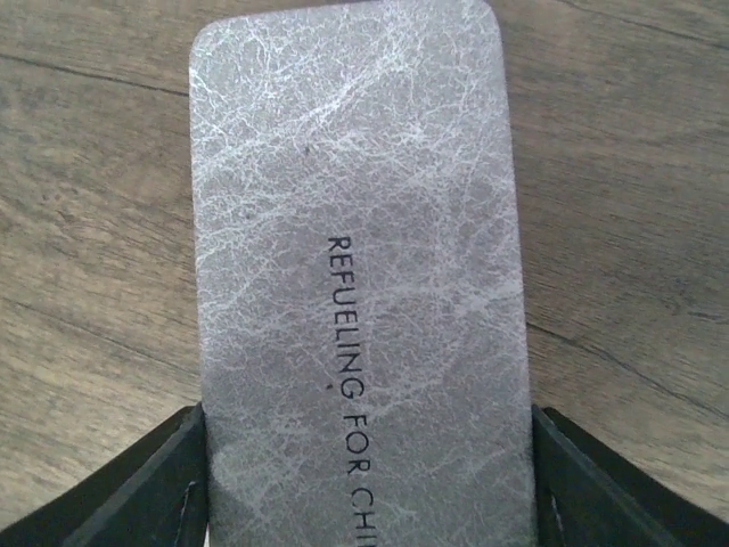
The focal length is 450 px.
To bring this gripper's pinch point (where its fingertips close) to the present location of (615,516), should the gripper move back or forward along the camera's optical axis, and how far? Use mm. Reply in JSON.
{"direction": "back", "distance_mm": 29}

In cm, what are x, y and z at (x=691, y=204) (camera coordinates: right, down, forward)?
(8.9, -1.9, 11.9)

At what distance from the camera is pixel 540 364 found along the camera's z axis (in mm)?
119

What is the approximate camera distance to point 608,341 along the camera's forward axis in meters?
0.118

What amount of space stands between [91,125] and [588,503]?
0.152m

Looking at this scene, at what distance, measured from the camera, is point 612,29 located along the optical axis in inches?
4.80

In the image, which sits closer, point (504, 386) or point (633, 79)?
point (504, 386)

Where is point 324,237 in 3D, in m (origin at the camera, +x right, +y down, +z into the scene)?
(-0.008, -0.007, 0.088)

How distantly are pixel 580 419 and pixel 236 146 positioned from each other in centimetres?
11.0

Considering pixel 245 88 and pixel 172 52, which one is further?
pixel 172 52

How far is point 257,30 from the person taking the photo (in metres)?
0.092

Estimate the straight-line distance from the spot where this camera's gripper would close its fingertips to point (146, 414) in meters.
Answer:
0.068

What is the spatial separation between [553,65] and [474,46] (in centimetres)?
4.8

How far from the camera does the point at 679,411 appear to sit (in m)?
0.117

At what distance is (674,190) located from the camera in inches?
4.69

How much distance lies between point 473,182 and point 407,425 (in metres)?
0.049

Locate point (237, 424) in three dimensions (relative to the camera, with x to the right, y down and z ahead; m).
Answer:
(-0.025, 0.030, 0.087)

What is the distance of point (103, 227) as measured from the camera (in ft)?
0.414

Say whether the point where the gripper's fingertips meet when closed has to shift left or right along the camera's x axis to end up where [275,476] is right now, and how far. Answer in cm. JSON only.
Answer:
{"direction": "left", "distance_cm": 1.9}

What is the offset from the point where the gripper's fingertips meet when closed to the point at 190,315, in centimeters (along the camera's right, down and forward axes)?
(-5.0, -2.3, 2.9)

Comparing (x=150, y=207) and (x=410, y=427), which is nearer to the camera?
(x=410, y=427)

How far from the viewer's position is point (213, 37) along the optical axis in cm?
9.2

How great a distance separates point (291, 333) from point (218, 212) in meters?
0.029

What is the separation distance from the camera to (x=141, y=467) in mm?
69

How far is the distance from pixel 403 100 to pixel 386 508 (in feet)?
0.261
